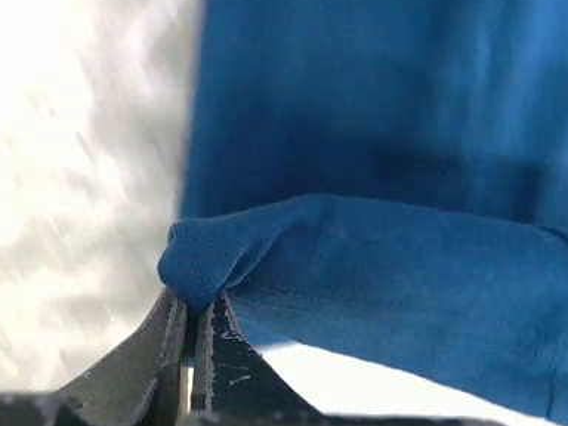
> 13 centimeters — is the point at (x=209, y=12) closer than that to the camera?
no
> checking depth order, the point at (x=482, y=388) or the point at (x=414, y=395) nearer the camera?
point at (x=482, y=388)
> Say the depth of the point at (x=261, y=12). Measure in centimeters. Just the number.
17.5
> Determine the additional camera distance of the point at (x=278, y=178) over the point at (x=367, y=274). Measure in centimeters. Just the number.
5.7
